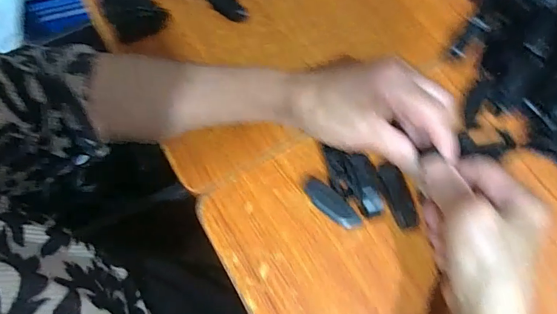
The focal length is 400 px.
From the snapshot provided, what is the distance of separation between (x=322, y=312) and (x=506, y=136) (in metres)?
0.220

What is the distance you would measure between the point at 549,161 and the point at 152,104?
1.096 feet

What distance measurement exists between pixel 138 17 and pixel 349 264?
31.0cm

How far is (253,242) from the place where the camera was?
0.322 meters

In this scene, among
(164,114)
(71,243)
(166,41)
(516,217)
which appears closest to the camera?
(516,217)

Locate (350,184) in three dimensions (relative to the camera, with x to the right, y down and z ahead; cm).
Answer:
(6.0, 2.3, 32.8)

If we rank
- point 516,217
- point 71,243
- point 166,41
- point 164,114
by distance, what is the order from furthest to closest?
point 166,41 → point 164,114 → point 71,243 → point 516,217

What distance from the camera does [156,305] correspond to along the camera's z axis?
1.225ft

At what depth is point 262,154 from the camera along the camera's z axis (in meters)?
0.350

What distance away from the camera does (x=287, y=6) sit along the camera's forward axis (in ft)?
1.345

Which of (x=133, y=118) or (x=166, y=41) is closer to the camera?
(x=133, y=118)

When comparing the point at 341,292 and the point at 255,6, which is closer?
the point at 341,292

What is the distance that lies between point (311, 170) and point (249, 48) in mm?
142

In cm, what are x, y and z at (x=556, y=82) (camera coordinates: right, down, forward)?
(23.0, -6.1, 32.8)

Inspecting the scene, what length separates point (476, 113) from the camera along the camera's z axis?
1.168ft

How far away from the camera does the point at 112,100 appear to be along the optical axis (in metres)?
0.316

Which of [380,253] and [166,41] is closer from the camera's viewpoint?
[380,253]

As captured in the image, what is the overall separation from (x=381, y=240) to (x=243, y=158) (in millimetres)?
135

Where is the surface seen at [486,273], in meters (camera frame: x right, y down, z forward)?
(0.121, 0.068, 0.229)

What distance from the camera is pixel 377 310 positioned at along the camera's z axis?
302 mm

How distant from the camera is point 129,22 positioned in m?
0.398

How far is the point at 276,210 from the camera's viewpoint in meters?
0.330

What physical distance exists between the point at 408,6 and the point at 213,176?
0.256 m
